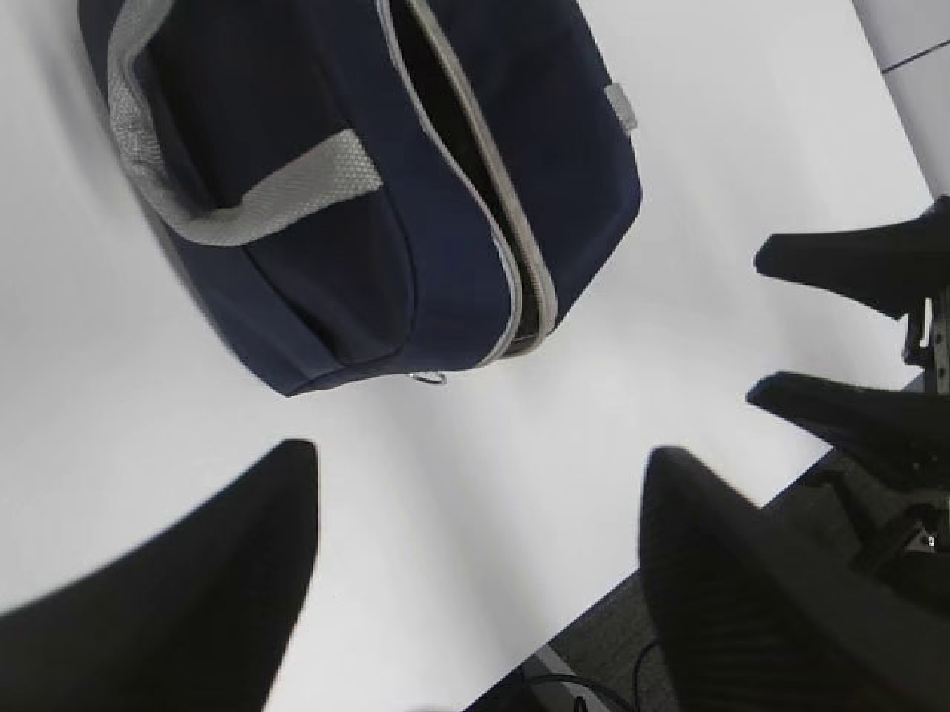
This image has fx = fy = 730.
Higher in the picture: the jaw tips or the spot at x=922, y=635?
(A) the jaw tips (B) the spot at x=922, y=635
(A) the jaw tips
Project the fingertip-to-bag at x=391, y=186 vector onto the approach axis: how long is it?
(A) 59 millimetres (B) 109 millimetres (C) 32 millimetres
(B) 109 millimetres
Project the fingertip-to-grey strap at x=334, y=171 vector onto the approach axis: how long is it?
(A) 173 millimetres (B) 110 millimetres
(B) 110 millimetres
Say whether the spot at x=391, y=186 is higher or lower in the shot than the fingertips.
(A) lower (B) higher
(B) higher
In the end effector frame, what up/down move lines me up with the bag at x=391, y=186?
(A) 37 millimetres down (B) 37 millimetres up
(B) 37 millimetres up
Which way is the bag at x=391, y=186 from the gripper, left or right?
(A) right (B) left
(B) left
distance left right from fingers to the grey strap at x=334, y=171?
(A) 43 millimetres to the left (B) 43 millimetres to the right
(A) 43 millimetres to the left
